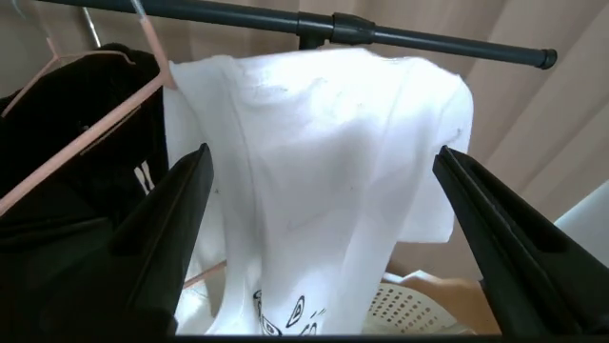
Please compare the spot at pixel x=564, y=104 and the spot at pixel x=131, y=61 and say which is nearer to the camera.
the spot at pixel x=131, y=61
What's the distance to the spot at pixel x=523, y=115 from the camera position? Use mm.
721 millimeters
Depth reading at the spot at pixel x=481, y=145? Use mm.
788 millimeters
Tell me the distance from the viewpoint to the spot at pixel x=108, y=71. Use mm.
503 millimeters
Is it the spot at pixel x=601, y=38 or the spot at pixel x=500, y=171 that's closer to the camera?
the spot at pixel x=601, y=38
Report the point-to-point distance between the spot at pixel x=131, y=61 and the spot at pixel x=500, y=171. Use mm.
929 millimeters
